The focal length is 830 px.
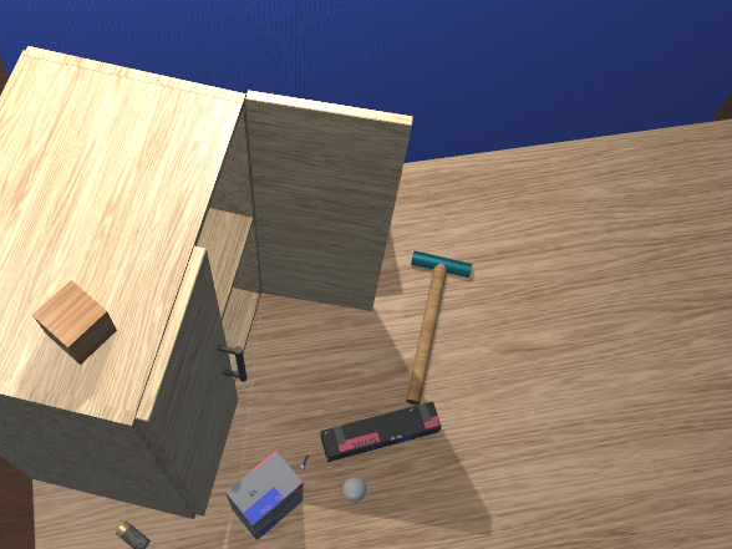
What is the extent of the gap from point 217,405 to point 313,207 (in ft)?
1.062

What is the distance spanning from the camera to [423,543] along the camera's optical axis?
1.343m

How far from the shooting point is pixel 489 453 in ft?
4.649

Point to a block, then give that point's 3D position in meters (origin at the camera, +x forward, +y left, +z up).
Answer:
(75, 321), at (0.810, 0.287, -0.047)

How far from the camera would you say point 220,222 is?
1242mm

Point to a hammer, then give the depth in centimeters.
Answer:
(431, 315), 149.3 centimeters

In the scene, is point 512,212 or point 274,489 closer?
point 274,489

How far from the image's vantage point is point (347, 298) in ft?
4.843

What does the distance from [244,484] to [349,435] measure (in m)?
0.225

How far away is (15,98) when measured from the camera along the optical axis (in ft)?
3.215

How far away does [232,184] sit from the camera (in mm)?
1177

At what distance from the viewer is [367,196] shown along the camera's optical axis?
1162 millimetres

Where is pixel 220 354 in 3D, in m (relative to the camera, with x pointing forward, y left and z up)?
(1.151, 0.202, -0.111)

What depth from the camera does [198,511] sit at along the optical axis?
129.2cm

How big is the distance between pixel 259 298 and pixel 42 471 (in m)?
0.475

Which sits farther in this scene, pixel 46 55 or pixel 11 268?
pixel 46 55

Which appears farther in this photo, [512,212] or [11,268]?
[512,212]

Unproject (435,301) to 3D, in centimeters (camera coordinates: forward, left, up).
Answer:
(150.5, -12.5, -5.0)

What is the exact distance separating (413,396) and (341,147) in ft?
1.731

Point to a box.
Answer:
(265, 494)
